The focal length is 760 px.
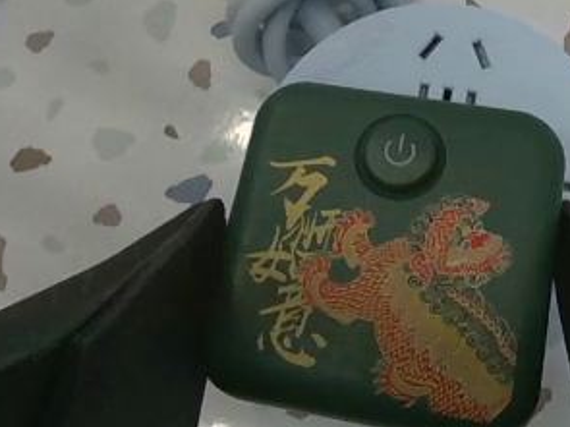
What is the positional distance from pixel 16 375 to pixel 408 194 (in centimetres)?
7.4

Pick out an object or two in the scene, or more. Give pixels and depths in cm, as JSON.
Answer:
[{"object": "plug", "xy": [387, 254], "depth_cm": 13.0}, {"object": "round pale blue socket", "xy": [534, 70], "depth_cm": 19.0}]

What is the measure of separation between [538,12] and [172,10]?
0.13m

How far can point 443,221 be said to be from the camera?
12.9 cm

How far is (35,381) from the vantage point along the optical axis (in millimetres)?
79

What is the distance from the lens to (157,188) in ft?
0.84

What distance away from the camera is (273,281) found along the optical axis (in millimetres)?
133

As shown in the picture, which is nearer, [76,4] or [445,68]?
[445,68]

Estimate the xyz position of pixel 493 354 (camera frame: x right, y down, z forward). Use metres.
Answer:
(0.034, 0.023, 0.123)

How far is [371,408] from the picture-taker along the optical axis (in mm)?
127

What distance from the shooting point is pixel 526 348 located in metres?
0.12

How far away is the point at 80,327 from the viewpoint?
0.09 m

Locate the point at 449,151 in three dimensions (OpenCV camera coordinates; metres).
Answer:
(0.029, -0.011, 0.131)

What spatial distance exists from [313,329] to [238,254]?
0.02m

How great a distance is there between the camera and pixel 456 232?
12.8 centimetres

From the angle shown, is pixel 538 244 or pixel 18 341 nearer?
pixel 18 341

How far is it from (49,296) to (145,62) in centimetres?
17.6

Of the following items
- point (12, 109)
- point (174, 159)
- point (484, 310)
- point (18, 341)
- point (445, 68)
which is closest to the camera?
point (18, 341)
